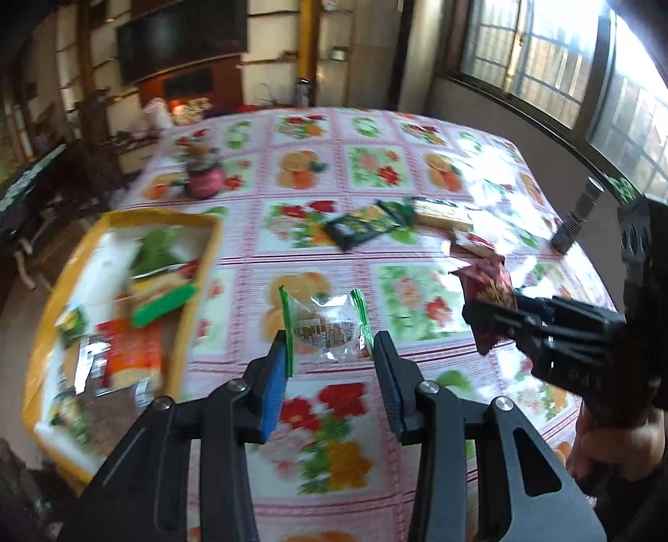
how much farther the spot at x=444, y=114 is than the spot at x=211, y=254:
4.4ft
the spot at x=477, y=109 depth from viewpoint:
4.1ft
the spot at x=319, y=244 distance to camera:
1.0ft
